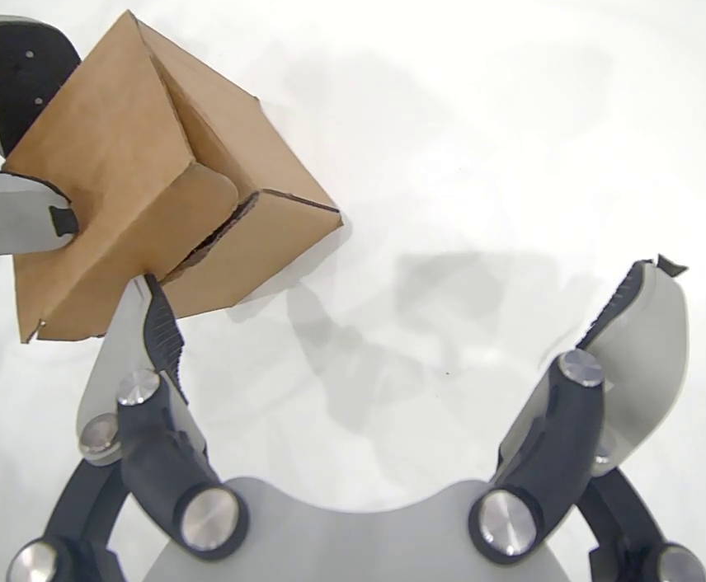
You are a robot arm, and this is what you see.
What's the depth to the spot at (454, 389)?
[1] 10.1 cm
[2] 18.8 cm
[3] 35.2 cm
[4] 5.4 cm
[2]
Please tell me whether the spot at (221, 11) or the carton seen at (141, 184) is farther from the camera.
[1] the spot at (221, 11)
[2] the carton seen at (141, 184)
[1]
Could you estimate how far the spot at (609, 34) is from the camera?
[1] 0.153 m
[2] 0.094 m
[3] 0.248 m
[1]
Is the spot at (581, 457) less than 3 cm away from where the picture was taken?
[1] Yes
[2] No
[2]
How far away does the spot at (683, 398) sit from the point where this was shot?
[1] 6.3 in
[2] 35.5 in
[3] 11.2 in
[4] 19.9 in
[1]
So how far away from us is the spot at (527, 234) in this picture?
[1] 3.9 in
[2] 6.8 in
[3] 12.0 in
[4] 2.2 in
[2]
